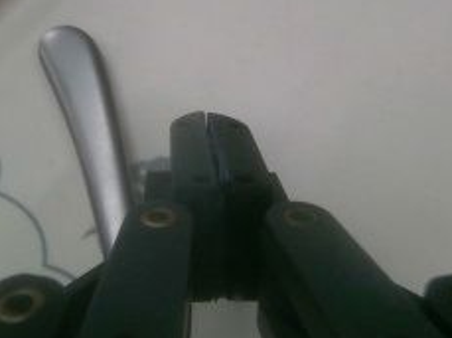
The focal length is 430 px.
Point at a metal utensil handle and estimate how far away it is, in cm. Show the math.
Position in the image: (70, 54)
Edge pixels: (76, 143), (119, 129)
Size in the image = sqrt((119 - 76)**2 + (143 - 129)**2) = 45 px
Real size ~ 1.4 cm
Distance from the camera = focal length * real size / size in the image = 430 * 1.4 / 45 = 13.4 cm
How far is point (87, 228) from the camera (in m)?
0.121
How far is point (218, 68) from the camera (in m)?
0.139
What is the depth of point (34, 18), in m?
0.144
